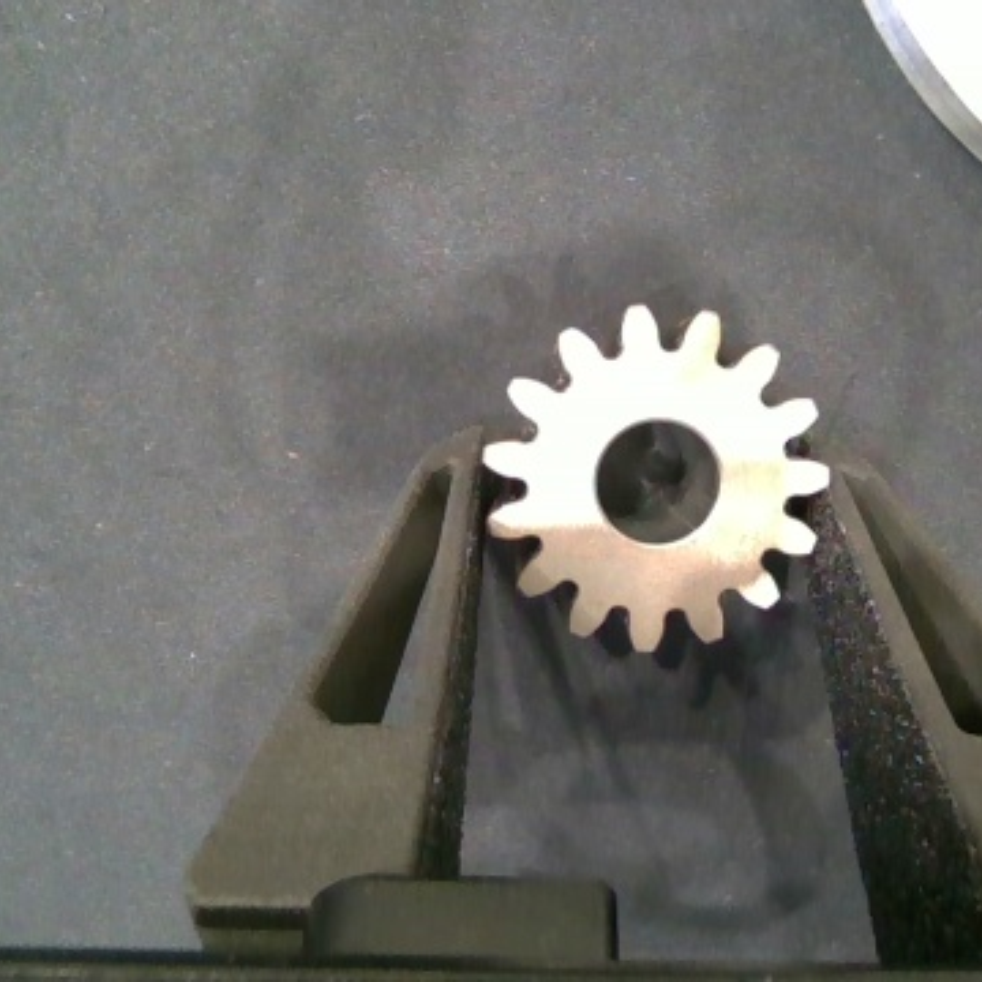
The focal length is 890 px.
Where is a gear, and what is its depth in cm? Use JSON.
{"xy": [658, 473], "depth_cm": 12.7}
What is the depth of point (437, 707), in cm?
7.7
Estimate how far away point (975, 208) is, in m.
0.128
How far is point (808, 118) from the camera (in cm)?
12.4
